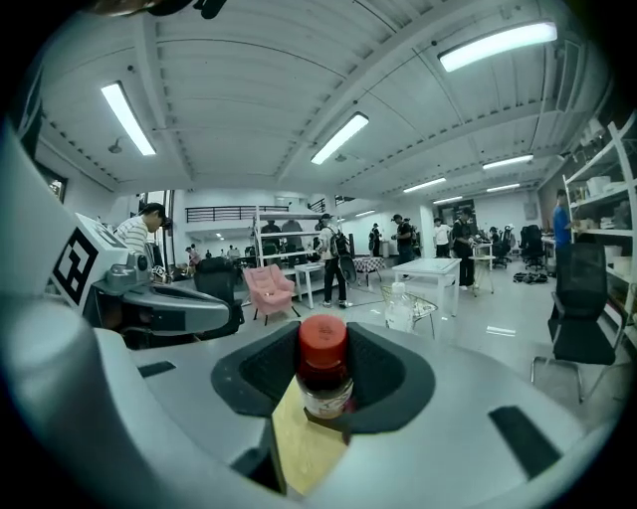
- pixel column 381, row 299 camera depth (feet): 8.6
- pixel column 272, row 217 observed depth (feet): 10.1
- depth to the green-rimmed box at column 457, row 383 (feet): Not in this picture.
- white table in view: True.
